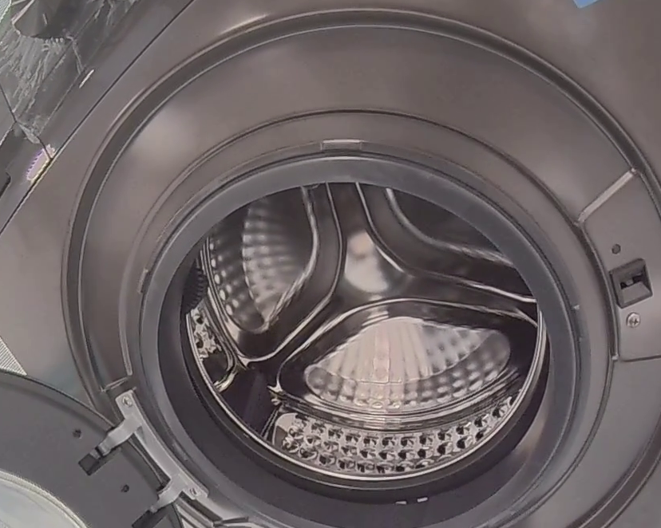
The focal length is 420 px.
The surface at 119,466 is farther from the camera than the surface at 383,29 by 8 cm.
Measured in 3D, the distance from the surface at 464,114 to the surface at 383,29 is 6 cm.
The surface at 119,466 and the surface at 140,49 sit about 32 cm from each other.
